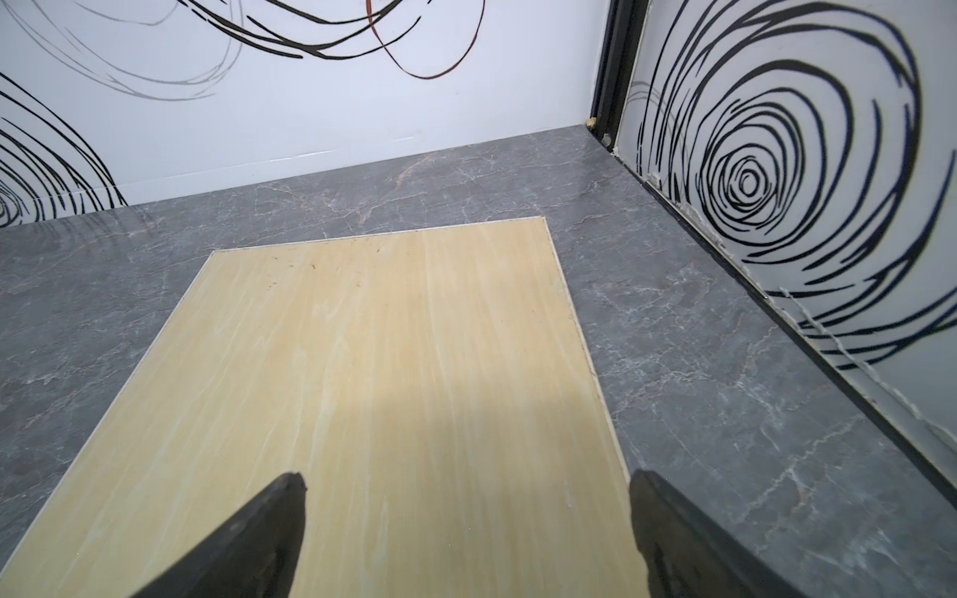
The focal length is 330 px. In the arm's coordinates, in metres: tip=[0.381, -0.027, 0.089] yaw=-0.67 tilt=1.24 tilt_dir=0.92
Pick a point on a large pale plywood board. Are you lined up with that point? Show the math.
Large pale plywood board: pixel (384, 364)
Going straight down, the gripper lands at: (479, 547)
Offset right in the picture ≈ -0.059 m
Offset up in the picture ≈ 0.091 m
Picture right, in the arm's axes = (cos(yaw), sin(yaw)) = (cos(-0.67), sin(-0.67)) = (0.784, -0.621)
Picture up, in the arm's axes = (-sin(yaw), cos(yaw)) = (0.621, 0.784)
Move = offset right * picture right + offset up * picture up = -0.059 * (0.784, -0.621) + 0.091 * (0.621, 0.784) = (0.010, 0.108) m
New position = tip + move = (0.381, -0.027) + (0.010, 0.108) = (0.391, 0.081) m
Distance to move = sqrt(0.010^2 + 0.108^2) = 0.108 m
Lined up (within 0.02 m)? 0.108 >= 0.02, so no
